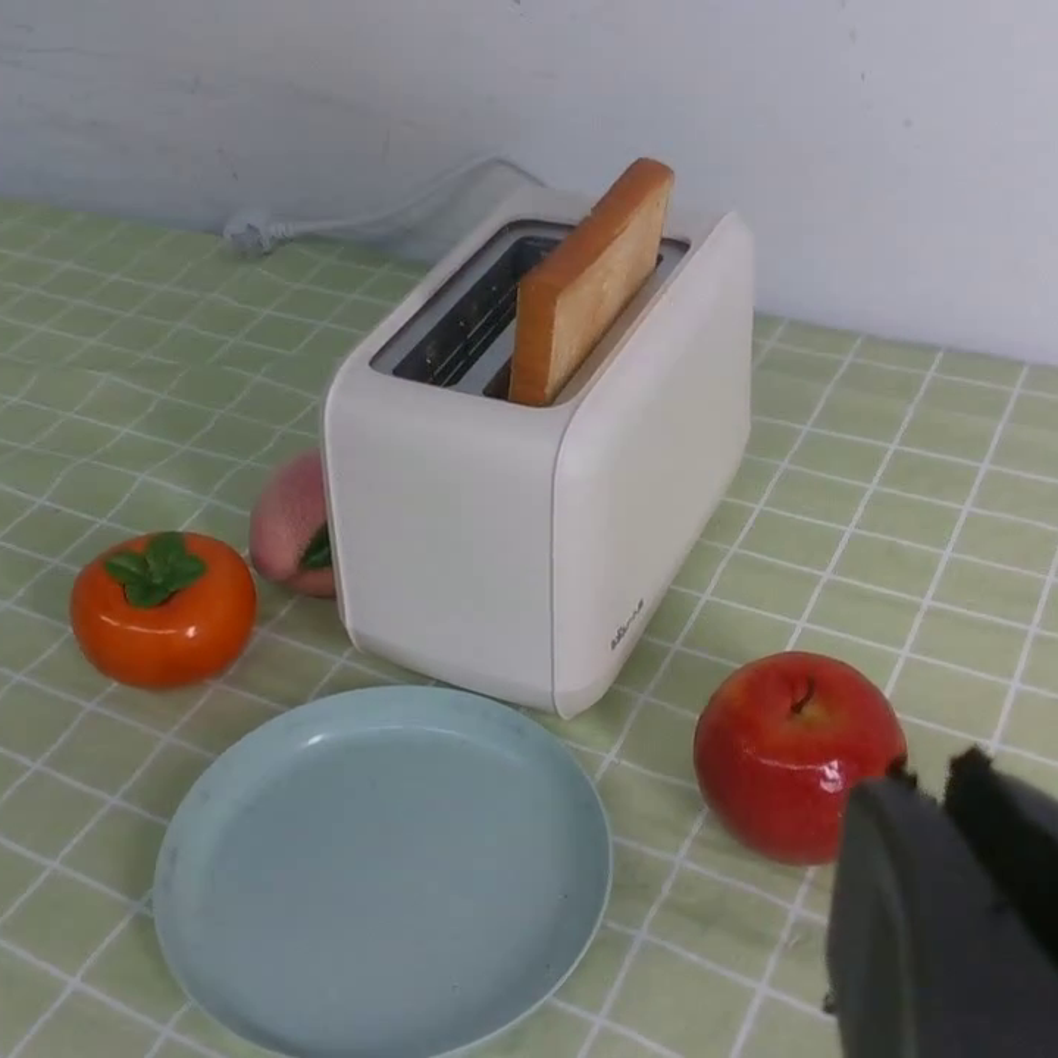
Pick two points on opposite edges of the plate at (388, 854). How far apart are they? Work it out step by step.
Actual size ~ 18.8 cm
Edges: (156, 872), (612, 872)
Apparent size = 612 - 156 = 456 px
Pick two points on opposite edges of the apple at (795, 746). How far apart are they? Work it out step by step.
Actual size ~ 8.1 cm
Edges: (729, 833), (856, 669)
Apparent size = sqrt((856 - 729)**2 + (833 - 669)**2) = 207 px
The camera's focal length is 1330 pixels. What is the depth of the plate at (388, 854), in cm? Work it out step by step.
Depth = focal length * actual size / apparent size = 1330 * 18.8 / 456 = 54.8 cm
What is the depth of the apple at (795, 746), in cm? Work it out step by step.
Depth = focal length * actual size / apparent size = 1330 * 8.1 / 207 = 52.0 cm
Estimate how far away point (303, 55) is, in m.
0.93
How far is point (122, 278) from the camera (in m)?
1.04
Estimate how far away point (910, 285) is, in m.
0.80
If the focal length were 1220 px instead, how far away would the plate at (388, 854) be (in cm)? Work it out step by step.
Depth = focal length * actual size / apparent size = 1220 * 18.8 / 456 = 50.3 cm
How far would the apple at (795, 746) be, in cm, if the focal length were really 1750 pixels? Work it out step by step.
Depth = focal length * actual size / apparent size = 1750 * 8.1 / 207 = 68.5 cm
